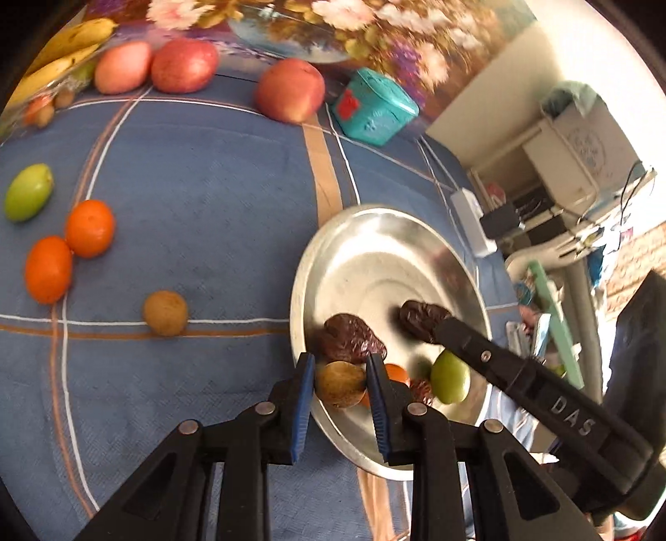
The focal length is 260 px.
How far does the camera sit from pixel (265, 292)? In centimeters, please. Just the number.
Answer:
16.8
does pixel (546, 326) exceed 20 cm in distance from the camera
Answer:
Yes
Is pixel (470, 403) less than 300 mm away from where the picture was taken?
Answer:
Yes
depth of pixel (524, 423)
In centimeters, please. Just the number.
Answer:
32.5
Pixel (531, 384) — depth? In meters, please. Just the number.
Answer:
0.071
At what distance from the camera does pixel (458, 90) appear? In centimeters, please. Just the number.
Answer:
29.2
